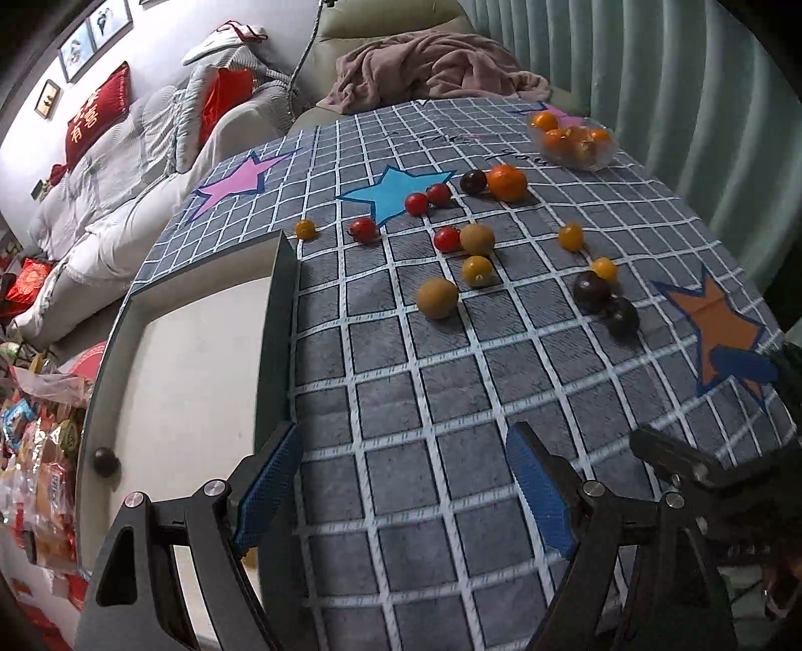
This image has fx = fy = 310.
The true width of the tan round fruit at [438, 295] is 1.1 in.
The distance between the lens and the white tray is 7.7 in.
